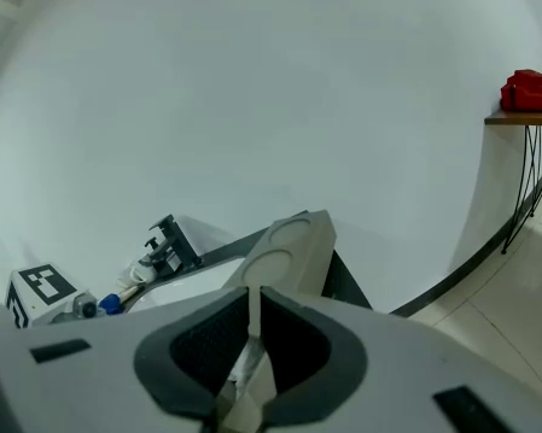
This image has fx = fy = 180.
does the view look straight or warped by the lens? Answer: warped, like a fisheye lens
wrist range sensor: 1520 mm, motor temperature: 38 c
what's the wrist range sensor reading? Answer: the wrist range sensor reads 1520 mm.
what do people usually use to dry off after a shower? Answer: a towel
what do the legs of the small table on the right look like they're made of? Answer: they look like thin black metal rods.
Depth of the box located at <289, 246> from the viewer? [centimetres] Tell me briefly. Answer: The depth is 27.0 cm.
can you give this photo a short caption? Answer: a robot gripper's wide-angle view of a plain white wall with some odds and ends below it.
